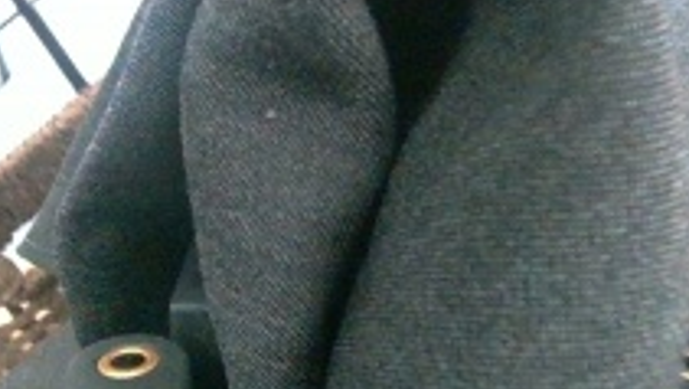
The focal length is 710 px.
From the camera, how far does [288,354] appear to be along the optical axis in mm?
71

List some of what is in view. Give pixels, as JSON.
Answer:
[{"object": "cloth", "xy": [442, 240]}]

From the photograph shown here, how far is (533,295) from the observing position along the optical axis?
5.7 cm

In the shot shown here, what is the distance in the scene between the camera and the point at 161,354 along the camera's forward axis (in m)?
0.076

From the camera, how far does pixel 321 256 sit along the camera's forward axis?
0.227ft

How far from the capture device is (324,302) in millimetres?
70

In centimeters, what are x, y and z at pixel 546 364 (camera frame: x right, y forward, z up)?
(1.6, 5.6, -1.3)

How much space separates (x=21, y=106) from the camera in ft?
3.860

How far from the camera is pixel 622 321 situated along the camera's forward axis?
0.185 ft

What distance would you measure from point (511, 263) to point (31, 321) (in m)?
0.253

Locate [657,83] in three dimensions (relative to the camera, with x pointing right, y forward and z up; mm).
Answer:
(25, 58, 9)

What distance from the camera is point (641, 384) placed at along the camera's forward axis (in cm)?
5.7
